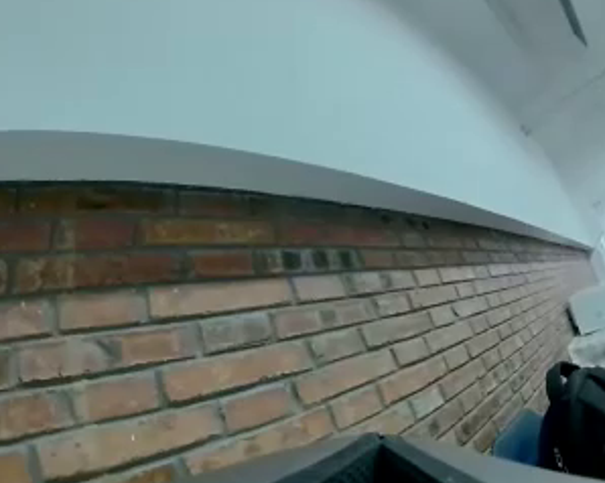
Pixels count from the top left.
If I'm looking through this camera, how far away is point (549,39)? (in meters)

1.867

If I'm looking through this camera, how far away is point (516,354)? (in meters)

0.848

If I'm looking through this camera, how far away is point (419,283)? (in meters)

0.743

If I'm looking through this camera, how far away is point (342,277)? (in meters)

0.622

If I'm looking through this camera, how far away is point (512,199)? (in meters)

1.126

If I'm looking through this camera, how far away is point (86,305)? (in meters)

0.381

